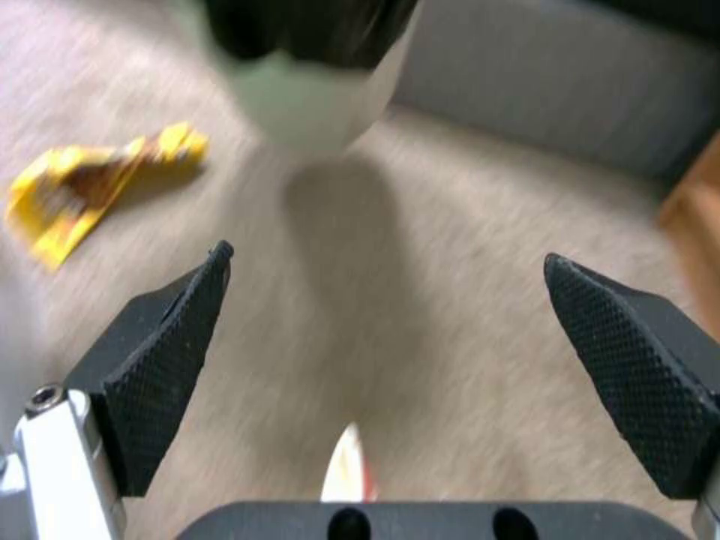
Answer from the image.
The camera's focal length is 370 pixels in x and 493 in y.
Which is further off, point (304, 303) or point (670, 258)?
point (670, 258)

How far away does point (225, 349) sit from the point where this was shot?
around 35.5 centimetres

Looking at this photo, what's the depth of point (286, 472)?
around 30.8 centimetres

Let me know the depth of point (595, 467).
around 35.4 centimetres

